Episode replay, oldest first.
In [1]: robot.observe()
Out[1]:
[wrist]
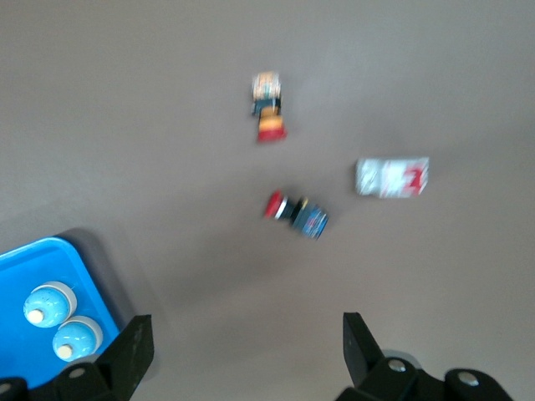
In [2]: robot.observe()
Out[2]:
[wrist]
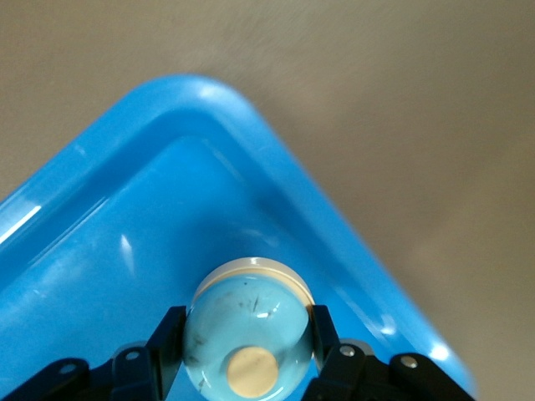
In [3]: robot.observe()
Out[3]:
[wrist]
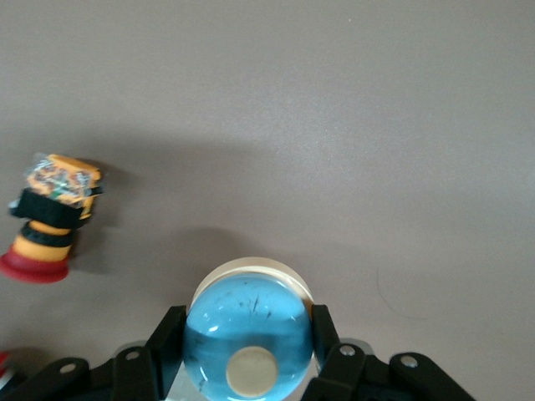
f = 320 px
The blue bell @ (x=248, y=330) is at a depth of 5 inches.
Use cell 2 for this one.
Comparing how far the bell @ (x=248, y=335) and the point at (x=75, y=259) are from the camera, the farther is the point at (x=75, y=259).
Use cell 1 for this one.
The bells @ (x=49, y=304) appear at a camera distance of 18 inches.
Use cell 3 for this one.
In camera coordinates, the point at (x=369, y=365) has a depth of 4 inches.
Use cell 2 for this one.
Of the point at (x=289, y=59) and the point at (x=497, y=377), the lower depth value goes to the point at (x=289, y=59).
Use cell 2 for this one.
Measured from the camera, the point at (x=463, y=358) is 9 inches away.
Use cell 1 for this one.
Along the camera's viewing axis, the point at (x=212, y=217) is 18 inches out.
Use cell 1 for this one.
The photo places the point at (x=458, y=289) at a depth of 18 inches.
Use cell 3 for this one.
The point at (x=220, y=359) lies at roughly 5 inches from the camera.
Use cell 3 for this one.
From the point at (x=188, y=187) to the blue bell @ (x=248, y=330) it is 5 inches.
